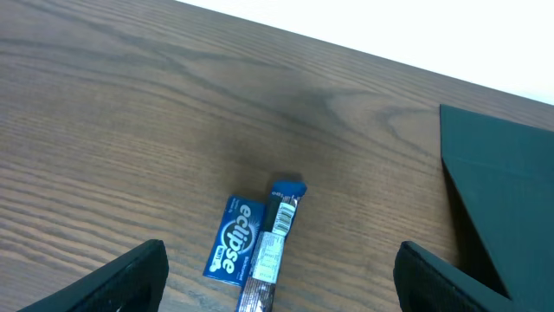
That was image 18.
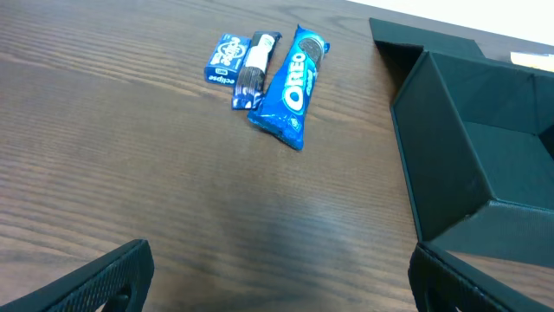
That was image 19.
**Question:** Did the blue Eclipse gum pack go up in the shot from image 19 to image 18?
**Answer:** no

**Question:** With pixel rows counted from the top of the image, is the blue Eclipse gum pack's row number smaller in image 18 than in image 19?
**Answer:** no

